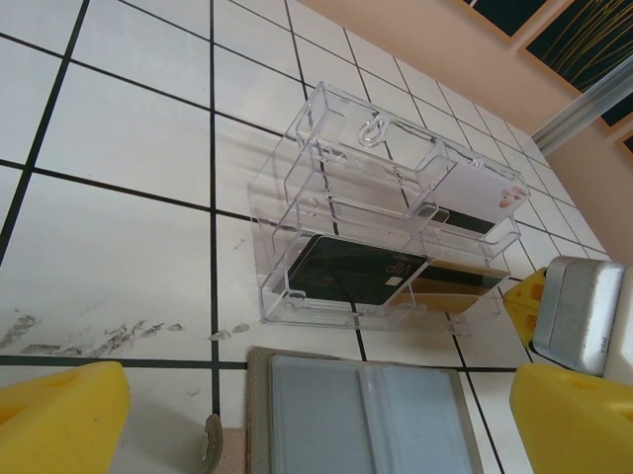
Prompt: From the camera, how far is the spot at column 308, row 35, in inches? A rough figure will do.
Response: 19 inches

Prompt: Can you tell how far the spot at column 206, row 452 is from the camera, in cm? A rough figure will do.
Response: 17 centimeters

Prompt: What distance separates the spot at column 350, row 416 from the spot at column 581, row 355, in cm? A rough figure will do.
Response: 12 centimeters

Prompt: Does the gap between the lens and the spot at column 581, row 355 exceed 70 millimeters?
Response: Yes

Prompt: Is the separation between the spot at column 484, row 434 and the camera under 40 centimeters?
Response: Yes

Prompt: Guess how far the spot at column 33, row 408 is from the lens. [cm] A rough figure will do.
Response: 7 centimeters

